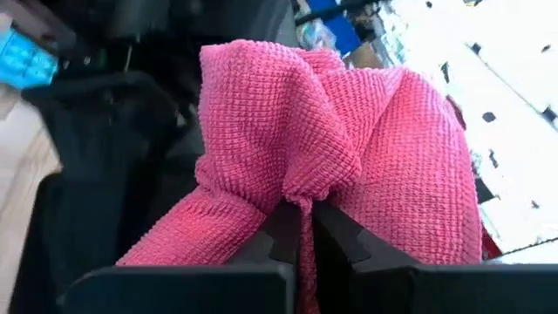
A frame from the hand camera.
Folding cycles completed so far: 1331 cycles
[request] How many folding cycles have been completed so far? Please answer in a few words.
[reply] 1331 cycles
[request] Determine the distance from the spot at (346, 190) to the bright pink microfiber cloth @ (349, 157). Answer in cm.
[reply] 1.2 cm
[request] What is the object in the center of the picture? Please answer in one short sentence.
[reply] It is a pink textured cloth.
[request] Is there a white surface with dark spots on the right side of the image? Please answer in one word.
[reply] Yes
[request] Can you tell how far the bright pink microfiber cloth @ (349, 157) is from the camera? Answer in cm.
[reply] 9.0 cm
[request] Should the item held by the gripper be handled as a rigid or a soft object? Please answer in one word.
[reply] Soft
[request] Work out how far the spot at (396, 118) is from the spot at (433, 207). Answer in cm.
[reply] 3.3 cm
